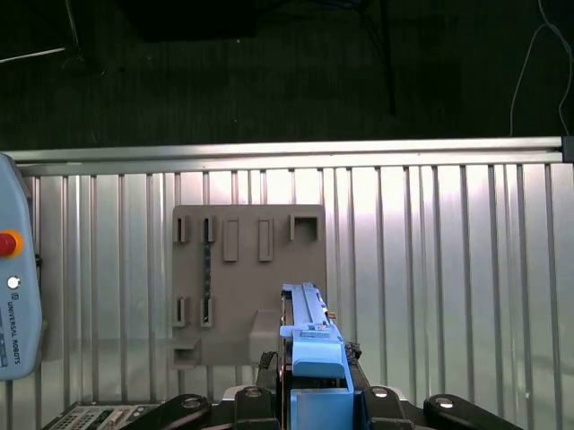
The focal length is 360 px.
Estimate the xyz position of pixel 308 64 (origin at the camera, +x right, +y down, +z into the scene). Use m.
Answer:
(0.085, -0.570, 1.293)

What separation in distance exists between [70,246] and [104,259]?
0.169ft

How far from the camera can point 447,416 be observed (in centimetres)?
10.3

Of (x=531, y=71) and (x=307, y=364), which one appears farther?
(x=531, y=71)

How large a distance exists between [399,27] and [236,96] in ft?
2.152

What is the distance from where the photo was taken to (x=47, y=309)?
1.596 feet

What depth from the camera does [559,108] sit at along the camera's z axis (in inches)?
51.27

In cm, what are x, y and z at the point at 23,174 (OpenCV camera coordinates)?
(-36.6, -6.4, 49.1)

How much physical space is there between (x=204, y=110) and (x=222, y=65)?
0.178m

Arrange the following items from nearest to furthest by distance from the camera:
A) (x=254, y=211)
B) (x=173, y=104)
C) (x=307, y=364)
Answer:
(x=307, y=364), (x=254, y=211), (x=173, y=104)

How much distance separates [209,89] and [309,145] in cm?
93.3

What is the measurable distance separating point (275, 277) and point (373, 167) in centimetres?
20.3

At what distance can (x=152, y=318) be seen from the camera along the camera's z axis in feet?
1.592

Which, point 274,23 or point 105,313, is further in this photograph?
point 274,23

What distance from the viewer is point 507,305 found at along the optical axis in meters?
0.486

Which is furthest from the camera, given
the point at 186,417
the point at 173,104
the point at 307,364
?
the point at 173,104

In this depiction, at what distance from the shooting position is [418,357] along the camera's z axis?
0.484 m

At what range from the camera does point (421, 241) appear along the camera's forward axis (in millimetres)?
489

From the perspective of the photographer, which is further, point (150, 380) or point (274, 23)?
point (274, 23)

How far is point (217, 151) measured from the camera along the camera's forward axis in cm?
49.1

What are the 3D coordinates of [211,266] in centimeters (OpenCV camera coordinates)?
(-10.0, 6.3, 47.8)

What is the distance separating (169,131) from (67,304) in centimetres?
91.6

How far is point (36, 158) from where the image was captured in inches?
19.35
